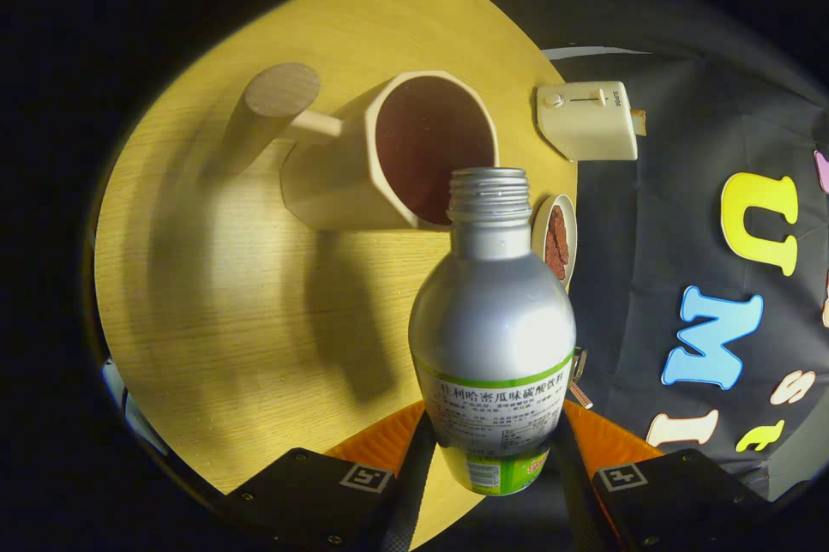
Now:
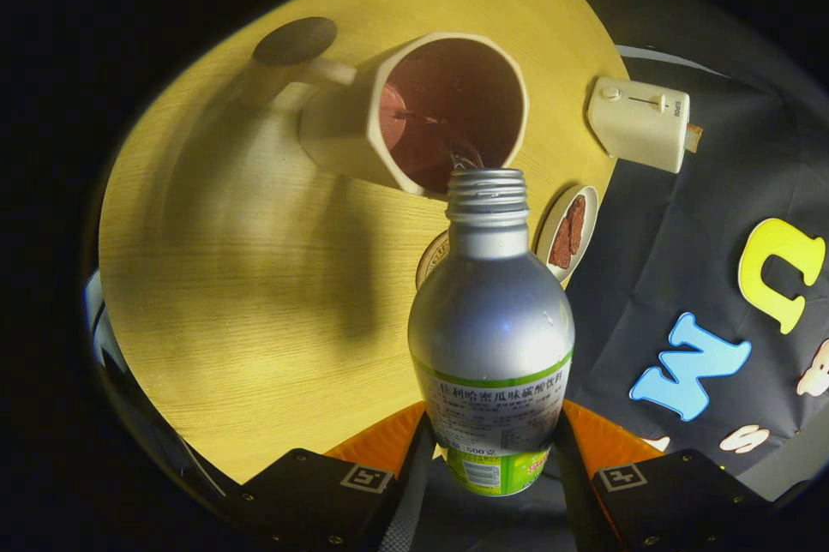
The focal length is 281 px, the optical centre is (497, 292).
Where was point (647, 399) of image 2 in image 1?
[681, 380]
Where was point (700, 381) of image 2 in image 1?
[726, 346]
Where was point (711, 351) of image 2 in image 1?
[725, 316]
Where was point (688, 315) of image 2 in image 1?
[692, 289]
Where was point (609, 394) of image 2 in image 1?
[641, 387]
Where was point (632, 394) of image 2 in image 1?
[664, 380]
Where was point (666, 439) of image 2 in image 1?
[714, 412]
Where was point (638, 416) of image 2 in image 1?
[677, 399]
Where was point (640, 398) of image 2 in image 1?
[674, 381]
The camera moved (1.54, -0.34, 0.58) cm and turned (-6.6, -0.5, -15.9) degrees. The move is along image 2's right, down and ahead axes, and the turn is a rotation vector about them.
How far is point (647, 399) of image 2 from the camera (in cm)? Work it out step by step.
Same point in image 1: (681, 380)
Lens distortion: too large to triangulate
Depth by eye ≈ 68.5 cm
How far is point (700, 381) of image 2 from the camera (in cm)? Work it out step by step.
Same point in image 1: (726, 346)
Lens distortion: too large to triangulate
Depth by eye ≈ 60.5 cm
